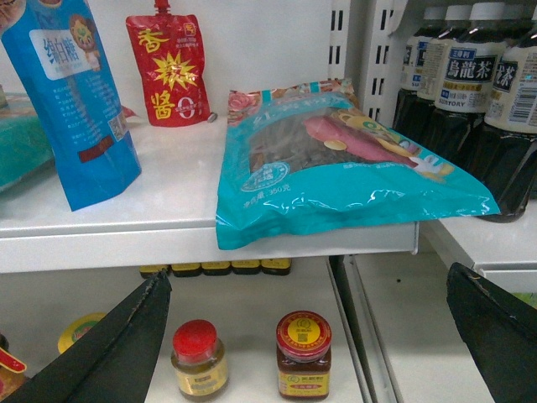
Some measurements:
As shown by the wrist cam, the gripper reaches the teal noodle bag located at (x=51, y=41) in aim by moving up.
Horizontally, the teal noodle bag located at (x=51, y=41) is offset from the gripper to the left.
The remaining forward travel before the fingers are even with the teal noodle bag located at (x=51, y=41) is 20.7 cm.
